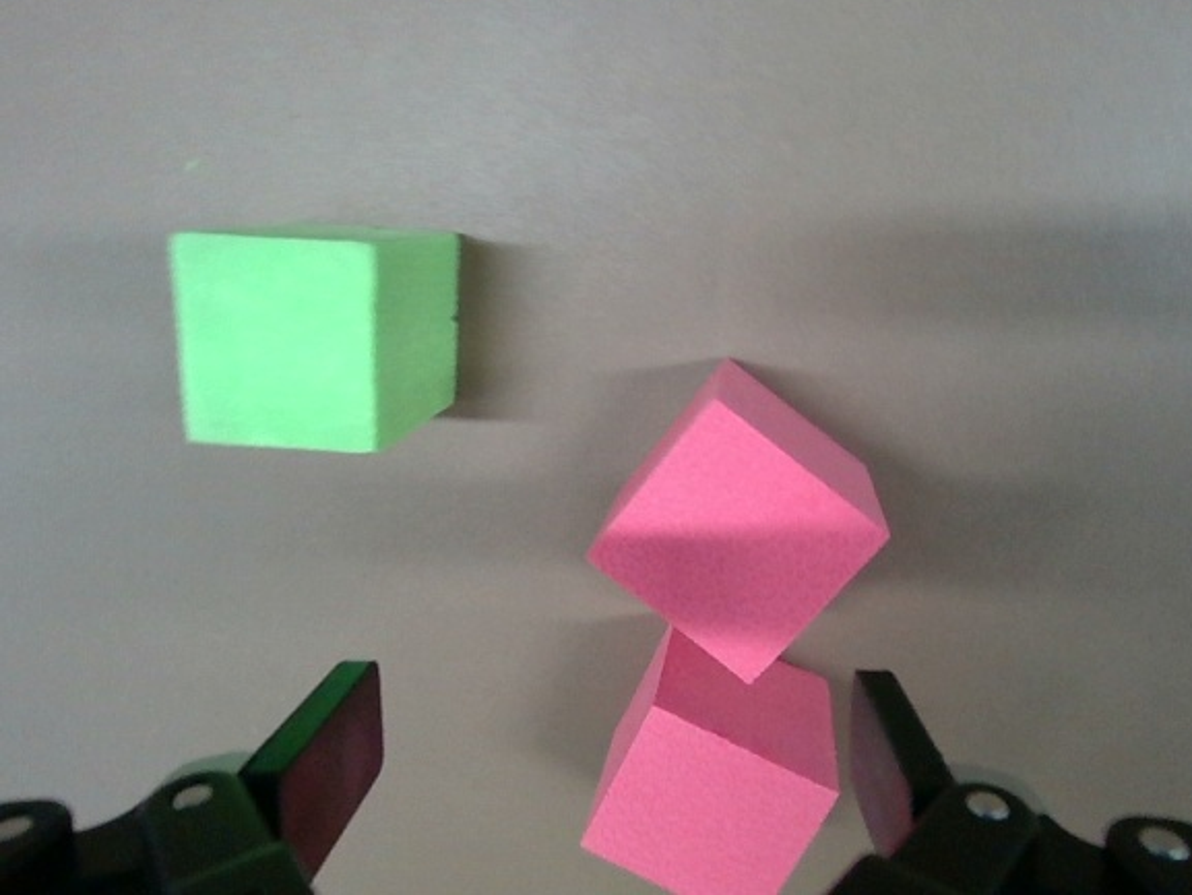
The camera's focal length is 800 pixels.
What's the camera depth reading for the green cube seen at (317, 337)? (Unit: cm) Just the number.
21.8
Looking at the green cube seen at (317, 337), how wide is it? (Unit: cm) Just the number.
8.2
